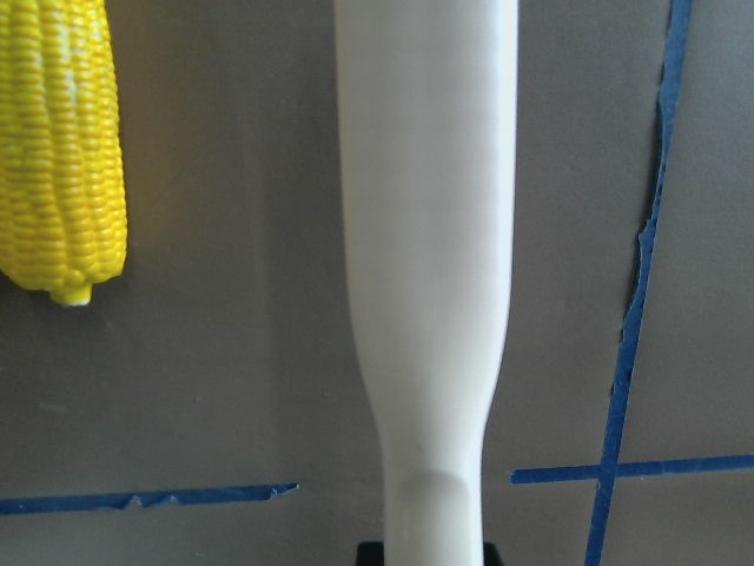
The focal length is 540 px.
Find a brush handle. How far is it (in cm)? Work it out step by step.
Location: (425, 65)
Edge pixels: (348, 283), (509, 283)
Size in the image = 509 − 348 = 161 px
Actual size ≈ 3.5 cm
Distance from the camera = focal length × actual size / size in the image = 540 × 3.5 / 161 = 11.7 cm
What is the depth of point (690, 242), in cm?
28.1
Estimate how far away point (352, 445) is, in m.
0.299
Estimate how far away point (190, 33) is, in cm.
23.2
